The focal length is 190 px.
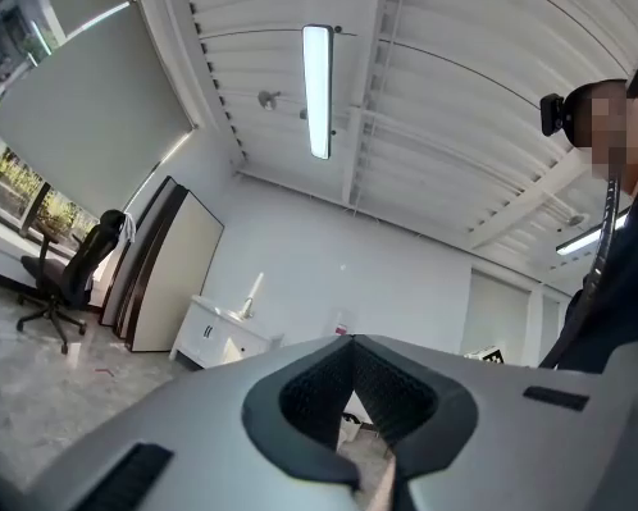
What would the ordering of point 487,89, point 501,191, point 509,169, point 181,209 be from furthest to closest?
point 181,209, point 501,191, point 509,169, point 487,89

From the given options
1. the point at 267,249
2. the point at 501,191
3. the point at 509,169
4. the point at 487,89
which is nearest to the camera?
the point at 487,89

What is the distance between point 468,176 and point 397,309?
6.172 ft

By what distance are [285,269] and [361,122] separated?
6.680ft

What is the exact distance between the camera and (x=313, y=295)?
256.6cm

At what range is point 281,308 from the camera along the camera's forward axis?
2.533 meters

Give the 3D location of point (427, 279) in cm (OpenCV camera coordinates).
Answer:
(154.8, 37.4, 252.2)

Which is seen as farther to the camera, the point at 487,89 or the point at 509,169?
the point at 509,169

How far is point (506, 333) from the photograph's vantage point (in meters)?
2.207

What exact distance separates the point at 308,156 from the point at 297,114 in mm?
652

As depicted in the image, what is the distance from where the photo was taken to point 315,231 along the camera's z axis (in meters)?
2.888

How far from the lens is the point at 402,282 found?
2.540 meters

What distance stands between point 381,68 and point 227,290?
3.061 metres

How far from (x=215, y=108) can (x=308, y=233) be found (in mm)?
2212

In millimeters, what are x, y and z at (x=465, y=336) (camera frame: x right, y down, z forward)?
(2107, 1247, 2268)

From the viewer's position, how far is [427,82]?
1052mm

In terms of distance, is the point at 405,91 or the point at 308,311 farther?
the point at 308,311

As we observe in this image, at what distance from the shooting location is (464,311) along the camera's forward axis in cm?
230.9

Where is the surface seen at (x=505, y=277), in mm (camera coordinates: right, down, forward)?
(3161, 438, 2422)

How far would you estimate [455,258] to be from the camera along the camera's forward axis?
2595mm

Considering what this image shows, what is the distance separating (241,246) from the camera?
2.866m

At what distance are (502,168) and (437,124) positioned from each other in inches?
33.41
